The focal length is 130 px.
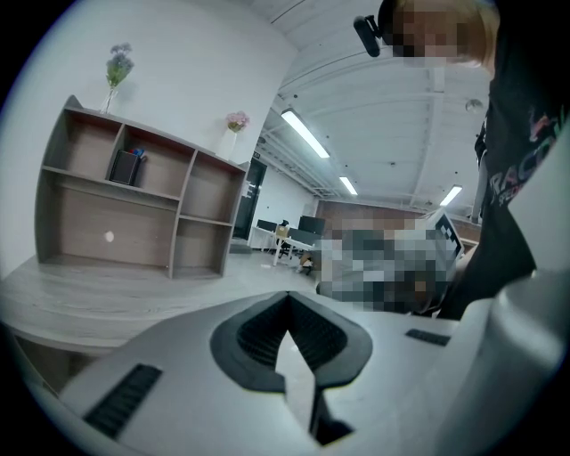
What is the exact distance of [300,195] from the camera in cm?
314.9

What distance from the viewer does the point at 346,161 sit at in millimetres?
1789

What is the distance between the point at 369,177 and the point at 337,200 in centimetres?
129.6

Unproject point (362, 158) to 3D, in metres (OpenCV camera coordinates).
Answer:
(1.064, -0.944, 1.589)

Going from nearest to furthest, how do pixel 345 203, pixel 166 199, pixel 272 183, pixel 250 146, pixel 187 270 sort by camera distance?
pixel 166 199
pixel 187 270
pixel 250 146
pixel 272 183
pixel 345 203

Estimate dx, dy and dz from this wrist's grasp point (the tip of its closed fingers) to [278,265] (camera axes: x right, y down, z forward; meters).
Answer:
(-0.121, 0.552, 1.955)

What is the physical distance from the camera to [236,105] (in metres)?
0.36

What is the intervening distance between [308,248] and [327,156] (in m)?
1.07

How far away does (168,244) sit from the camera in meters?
0.30

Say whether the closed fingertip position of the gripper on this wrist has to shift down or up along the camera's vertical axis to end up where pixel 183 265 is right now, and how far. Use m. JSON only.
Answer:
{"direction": "down", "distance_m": 0.062}

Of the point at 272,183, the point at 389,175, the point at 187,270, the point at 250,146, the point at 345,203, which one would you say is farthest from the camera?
the point at 345,203

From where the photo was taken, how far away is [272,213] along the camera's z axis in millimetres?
2702

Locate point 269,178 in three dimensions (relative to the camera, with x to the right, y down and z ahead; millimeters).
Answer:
(-310, -942, 2495)

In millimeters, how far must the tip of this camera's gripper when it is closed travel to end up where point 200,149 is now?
363

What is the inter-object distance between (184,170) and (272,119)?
1361mm

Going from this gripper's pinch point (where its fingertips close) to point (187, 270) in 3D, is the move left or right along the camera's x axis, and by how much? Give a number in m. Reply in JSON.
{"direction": "left", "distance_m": 0.294}

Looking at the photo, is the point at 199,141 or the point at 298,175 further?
the point at 298,175

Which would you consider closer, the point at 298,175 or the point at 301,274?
the point at 301,274

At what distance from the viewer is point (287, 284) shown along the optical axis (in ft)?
4.80

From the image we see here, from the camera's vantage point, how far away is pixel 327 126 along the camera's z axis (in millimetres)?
1199

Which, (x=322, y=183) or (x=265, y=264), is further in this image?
(x=322, y=183)

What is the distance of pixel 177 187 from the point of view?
0.29 metres

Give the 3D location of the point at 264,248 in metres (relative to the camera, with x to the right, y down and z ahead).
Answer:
(-0.437, 0.440, 2.701)

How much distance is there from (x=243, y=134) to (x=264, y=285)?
1294 millimetres

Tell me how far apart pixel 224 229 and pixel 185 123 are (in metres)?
0.35

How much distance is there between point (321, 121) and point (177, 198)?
1.50 metres

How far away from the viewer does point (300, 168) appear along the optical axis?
7.909 ft
